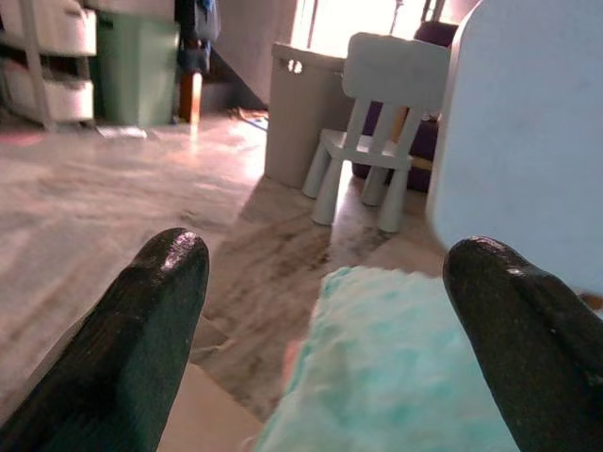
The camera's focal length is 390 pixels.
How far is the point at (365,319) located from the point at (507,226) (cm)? approx. 15.3 cm
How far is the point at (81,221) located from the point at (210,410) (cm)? approx. 77.6 cm
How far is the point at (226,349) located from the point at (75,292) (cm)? approx. 38.6 cm
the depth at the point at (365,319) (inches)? approx. 7.5 in
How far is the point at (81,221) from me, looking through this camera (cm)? approx. 116.5 cm
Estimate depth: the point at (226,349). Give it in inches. approx. 32.2 in
